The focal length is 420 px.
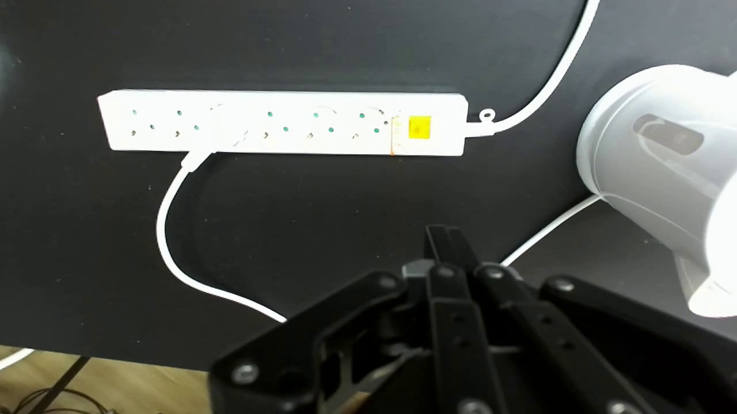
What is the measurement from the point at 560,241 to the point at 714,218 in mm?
207

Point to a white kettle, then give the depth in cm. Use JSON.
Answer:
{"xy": [650, 155], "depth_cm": 30.9}

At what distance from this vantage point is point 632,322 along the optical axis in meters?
0.10

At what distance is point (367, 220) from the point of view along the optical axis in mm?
452

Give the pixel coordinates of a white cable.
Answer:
(566, 60)

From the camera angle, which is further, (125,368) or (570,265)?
(125,368)

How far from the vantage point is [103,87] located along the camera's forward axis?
1.323 ft

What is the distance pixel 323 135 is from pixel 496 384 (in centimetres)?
33.6

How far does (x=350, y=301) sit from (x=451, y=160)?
1.080 feet

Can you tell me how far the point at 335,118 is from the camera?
38.2cm

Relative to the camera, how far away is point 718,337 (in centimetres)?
10.0

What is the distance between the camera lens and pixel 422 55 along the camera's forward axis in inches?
14.94

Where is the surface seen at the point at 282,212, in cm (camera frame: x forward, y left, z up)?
(45.2, 9.5, -0.4)

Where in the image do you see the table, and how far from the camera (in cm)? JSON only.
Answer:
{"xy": [346, 229], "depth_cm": 45.8}

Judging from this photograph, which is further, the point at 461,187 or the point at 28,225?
the point at 28,225

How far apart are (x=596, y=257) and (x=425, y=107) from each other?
0.26 meters

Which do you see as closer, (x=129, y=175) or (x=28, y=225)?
(x=129, y=175)

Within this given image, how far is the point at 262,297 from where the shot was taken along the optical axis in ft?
1.64

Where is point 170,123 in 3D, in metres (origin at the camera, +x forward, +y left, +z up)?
(0.392, 0.186, 0.080)

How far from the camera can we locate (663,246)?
45.4 centimetres
